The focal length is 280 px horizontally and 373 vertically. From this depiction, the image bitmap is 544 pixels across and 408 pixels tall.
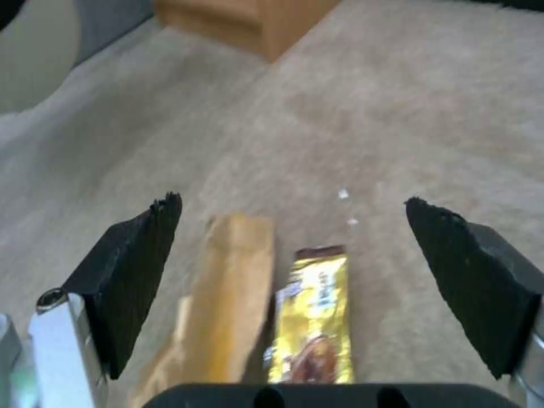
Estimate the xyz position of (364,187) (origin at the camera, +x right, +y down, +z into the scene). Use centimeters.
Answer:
(11.3, -1.6, 33.7)

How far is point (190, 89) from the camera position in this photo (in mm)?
535

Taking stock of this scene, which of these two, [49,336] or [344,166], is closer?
[49,336]

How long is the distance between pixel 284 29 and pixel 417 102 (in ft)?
0.903

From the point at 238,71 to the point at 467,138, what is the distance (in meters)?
0.396

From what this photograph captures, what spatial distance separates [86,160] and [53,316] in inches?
18.60

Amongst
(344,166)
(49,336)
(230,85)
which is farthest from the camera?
(230,85)

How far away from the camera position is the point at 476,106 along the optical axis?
1.265ft

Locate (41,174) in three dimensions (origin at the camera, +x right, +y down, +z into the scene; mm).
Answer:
(-384, -37, 453)

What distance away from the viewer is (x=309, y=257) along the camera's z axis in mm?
272

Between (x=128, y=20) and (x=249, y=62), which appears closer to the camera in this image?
(x=249, y=62)

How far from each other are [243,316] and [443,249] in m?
0.168

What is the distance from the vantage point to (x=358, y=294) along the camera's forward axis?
26.5cm

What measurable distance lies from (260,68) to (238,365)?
17.31 inches

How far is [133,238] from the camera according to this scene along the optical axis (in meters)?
0.090

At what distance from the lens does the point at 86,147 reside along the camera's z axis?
0.477 meters

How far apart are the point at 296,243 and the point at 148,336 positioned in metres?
0.168

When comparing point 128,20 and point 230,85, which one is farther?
point 128,20

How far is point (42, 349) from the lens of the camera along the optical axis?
0.062 m

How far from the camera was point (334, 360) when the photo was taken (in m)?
0.224

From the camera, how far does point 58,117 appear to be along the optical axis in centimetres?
54.9

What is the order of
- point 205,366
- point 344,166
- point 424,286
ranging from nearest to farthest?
point 205,366 < point 424,286 < point 344,166

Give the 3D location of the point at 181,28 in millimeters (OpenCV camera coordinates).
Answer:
(-234, -340, 705)
